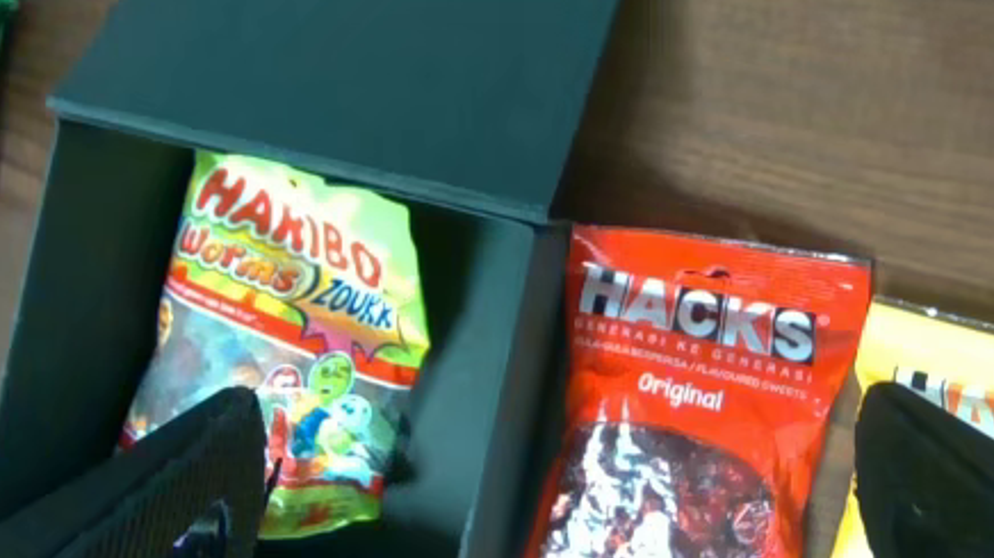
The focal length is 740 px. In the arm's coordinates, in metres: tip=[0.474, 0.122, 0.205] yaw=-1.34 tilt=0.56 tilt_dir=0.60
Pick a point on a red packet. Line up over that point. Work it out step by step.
Red packet: at (717, 324)
Going straight down, the gripper lands at: (665, 309)
Gap right in the picture ≈ 0.019 m
Gap up in the picture ≈ -0.006 m
Picture right, in the arm's axes = (cos(yaw), sin(yaw)) = (cos(-1.34), sin(-1.34)) = (0.229, -0.973)
Picture up, in the arm's axes = (-sin(yaw), cos(yaw)) = (0.973, 0.229)
Move = gap right × picture right + gap up × picture up = 0.019 × (0.229, -0.973) + (-0.006) × (0.973, 0.229) = (-0.001, -0.020) m
Target = tip + move = (0.474, 0.122) + (-0.001, -0.020) = (0.473, 0.102) m
Distance to move = √((-0.001)² + (-0.020)²) = 0.02002 m
Lined up to begin with (within 0.02 m)? 0.02002 ≥ 0.02, so no
